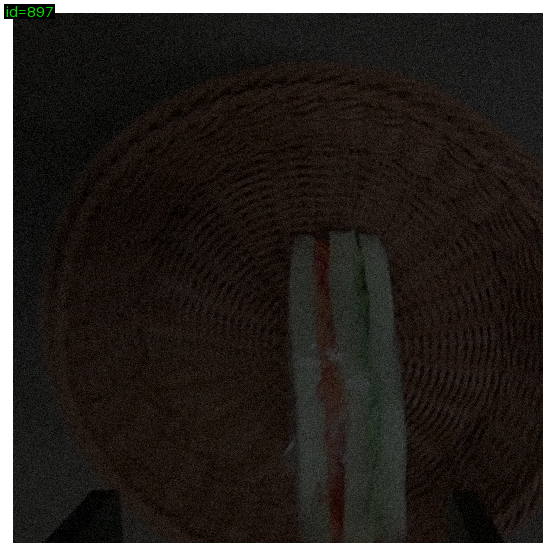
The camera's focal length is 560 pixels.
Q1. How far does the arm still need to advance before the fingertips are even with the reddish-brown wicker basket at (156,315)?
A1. Roughly 17.6 cm ahead of the tips.

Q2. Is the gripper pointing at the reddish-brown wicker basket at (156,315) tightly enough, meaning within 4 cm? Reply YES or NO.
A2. NO

